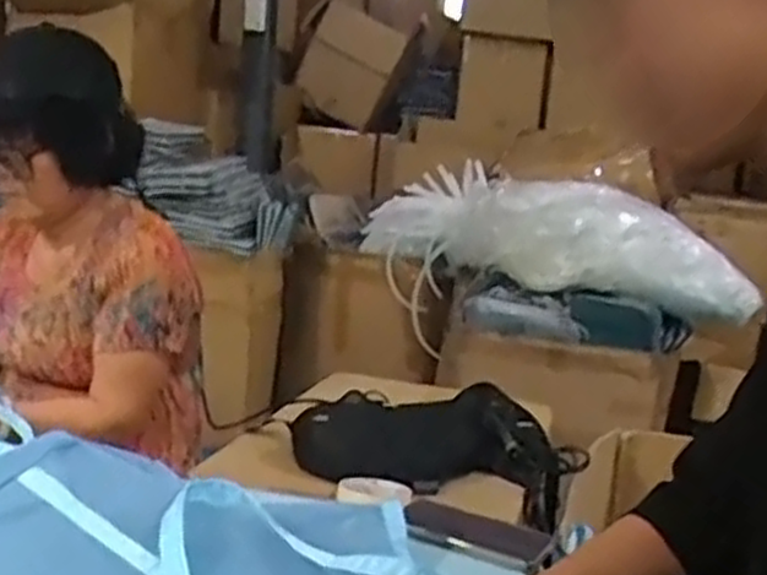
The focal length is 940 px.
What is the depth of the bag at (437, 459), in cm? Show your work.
Endpoints: (310, 407), (580, 470)
Actual size: about 37.6 cm
Size in the image = sqrt((580 - 310)^2 + (470 - 407)^2) = 277 px
Distance = focal length * actual size / size in the image = 940 * 37.6 / 277 = 127.6 cm
